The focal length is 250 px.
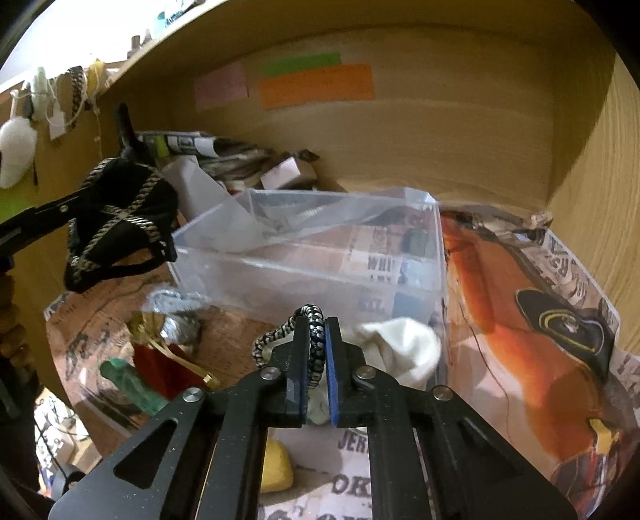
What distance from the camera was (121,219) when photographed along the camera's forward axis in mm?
132

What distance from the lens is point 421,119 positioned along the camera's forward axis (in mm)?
311

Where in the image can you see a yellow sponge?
[276, 468]

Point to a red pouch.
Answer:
(156,364)

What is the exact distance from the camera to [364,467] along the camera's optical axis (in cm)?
10.6

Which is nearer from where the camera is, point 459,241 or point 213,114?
point 459,241

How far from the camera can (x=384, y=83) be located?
0.974ft

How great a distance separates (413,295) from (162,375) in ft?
0.551

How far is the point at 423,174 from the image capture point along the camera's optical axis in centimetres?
36.1

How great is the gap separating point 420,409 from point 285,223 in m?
0.341

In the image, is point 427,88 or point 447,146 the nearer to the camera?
point 427,88

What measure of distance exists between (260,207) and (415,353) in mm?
296

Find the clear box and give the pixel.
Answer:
[320, 260]

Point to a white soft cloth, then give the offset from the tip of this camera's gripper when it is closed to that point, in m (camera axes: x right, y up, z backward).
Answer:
(408, 344), offset (0.050, -0.006, 0.008)

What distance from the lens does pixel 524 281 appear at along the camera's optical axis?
21.9 centimetres

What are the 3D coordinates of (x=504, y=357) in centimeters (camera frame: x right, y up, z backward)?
(15.6, -7.5, -14.7)

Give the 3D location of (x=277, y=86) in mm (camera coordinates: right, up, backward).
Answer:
(-66, 323, -358)

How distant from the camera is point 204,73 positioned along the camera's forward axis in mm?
371

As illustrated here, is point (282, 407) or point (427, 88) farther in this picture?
point (427, 88)

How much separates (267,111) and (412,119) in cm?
26.1

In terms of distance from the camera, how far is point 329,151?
40.2 centimetres
